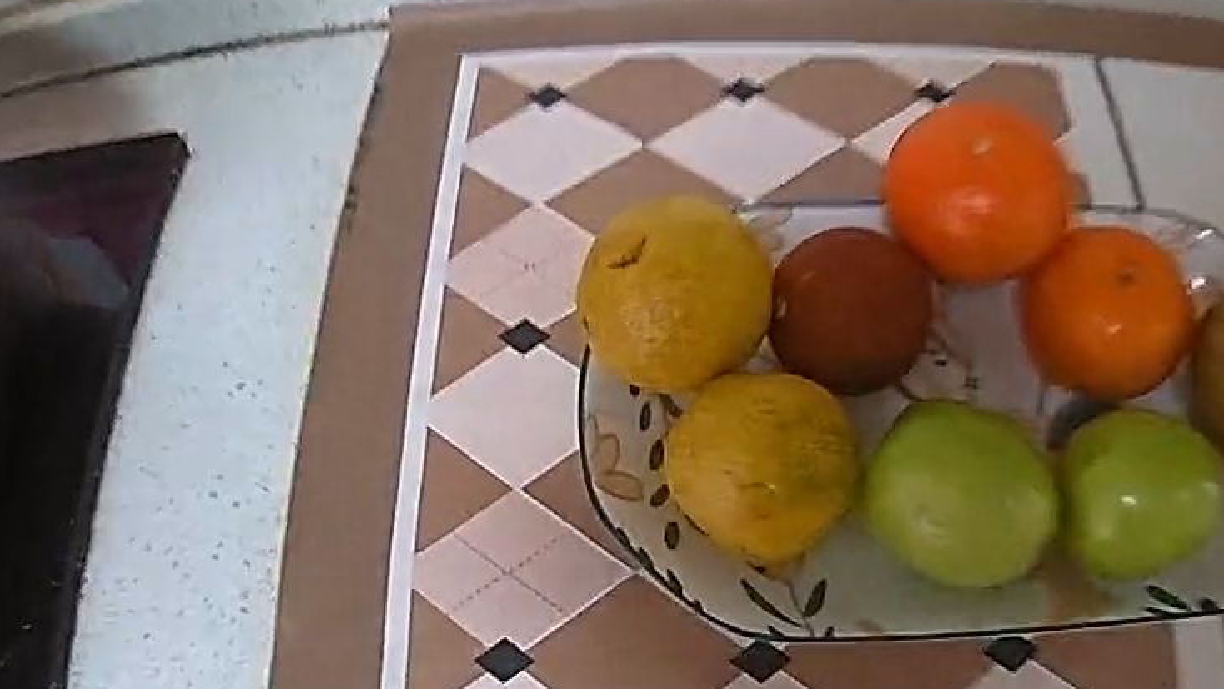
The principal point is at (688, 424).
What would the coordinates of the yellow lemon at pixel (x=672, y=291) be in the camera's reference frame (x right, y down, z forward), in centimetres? (-0.9, -4.4, 30.0)
